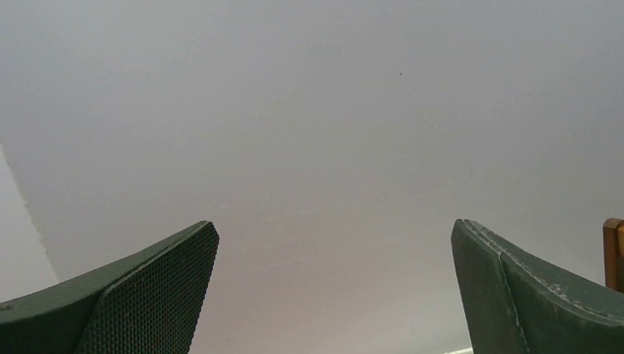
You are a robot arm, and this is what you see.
Tell me whether the point at x=97, y=161 is closer to the camera than the point at x=110, y=322. no
Say which is nearer to the lens: the point at x=497, y=271 or the point at x=379, y=186. the point at x=497, y=271
What distance separates the point at x=589, y=202 from the camera? 68.5 centimeters
Compute the depth of the point at x=238, y=290 in camera coordinates. 69.0 centimeters
